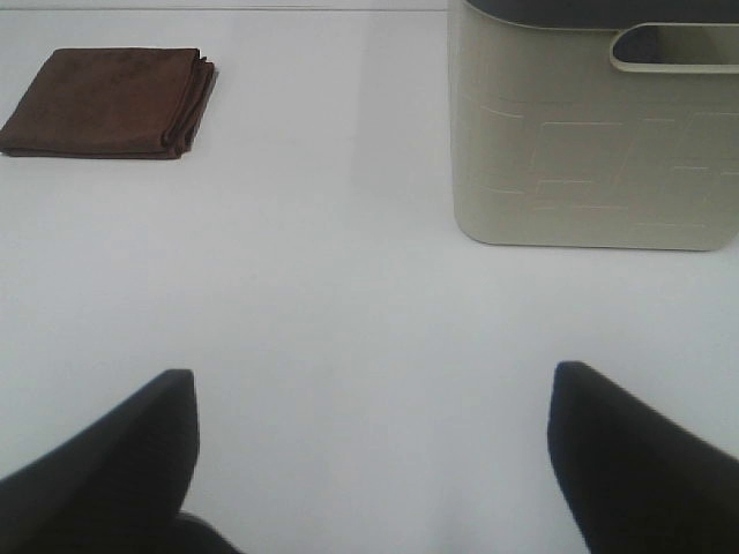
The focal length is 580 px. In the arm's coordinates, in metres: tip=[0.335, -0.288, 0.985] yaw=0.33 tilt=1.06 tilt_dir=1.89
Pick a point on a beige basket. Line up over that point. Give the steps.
Beige basket: at (589, 151)
Going straight down, the gripper lands: below the image
Offset right in the image ≈ 0.148 m
Offset up in the image ≈ 0.234 m
Image right, in the arm's axes = (cos(yaw), sin(yaw)) = (cos(0.33), sin(0.33)) = (0.946, 0.324)
Image up, in the arm's axes = (-sin(yaw), cos(yaw)) = (-0.324, 0.946)
Move = offset right × image right + offset up × image up = 0.148 × (0.946, 0.324) + 0.234 × (-0.324, 0.946) = (0.064, 0.269) m
Target = tip + move = (0.335, -0.288) + (0.064, 0.269) = (0.399, -0.019) m
Length of the move = √(0.064² + 0.269²) = 0.277 m
Already lined up (within 0.02 m)? 0.277 ≥ 0.02, so no
